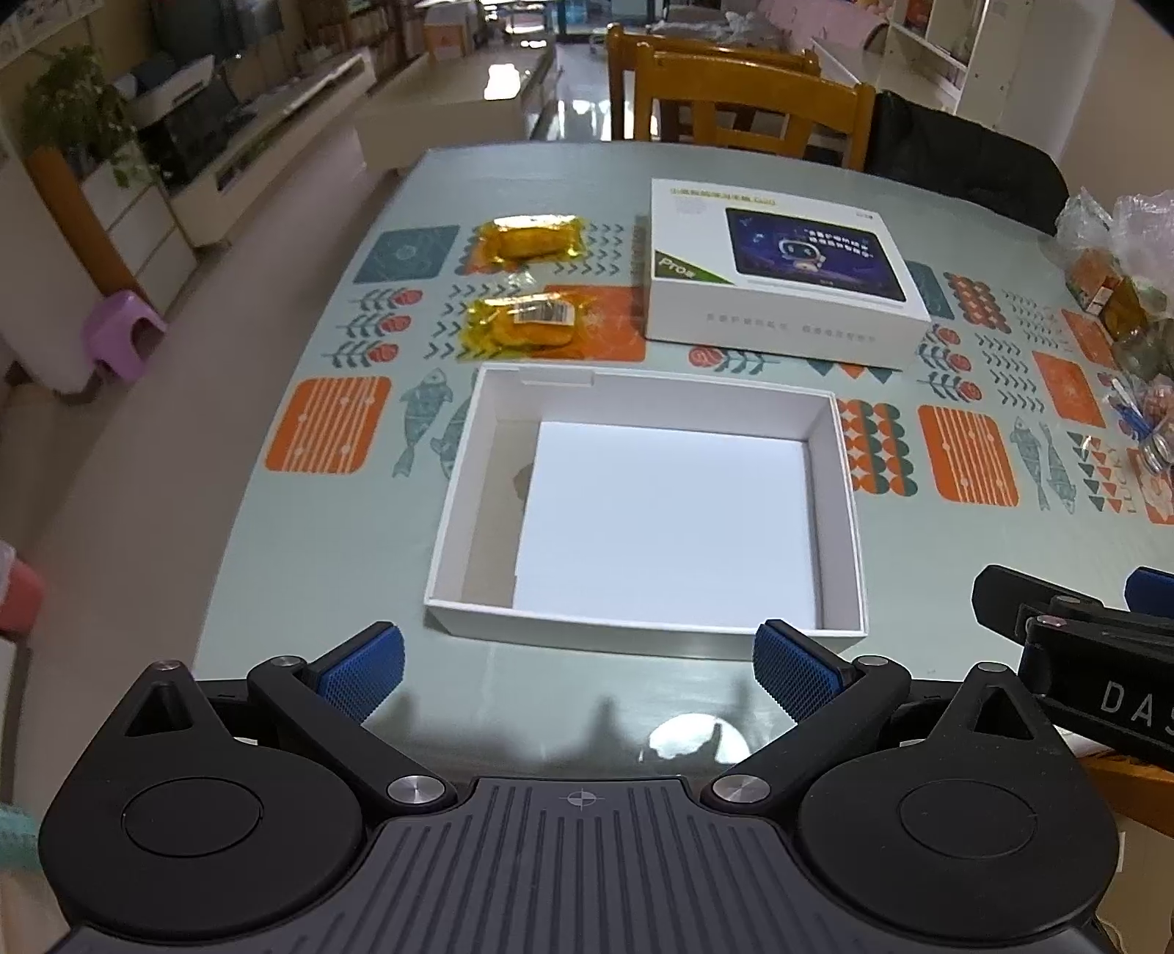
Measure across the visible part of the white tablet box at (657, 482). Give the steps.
Actual span ≈ 18.3 cm
Edges: (642, 653), (667, 373)
Span in the image = √((667 - 642)² + (653 - 373)²) = 281 px
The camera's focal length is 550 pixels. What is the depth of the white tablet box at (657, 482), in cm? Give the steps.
Depth = focal length × actual span / span in the image = 550 × 18.3 / 281 = 35.8 cm
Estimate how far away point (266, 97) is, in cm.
206.8
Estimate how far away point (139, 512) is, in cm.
127.9
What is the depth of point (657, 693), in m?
0.324
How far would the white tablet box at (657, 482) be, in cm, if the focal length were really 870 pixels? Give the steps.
Depth = focal length × actual span / span in the image = 870 × 18.3 / 281 = 56.7 cm
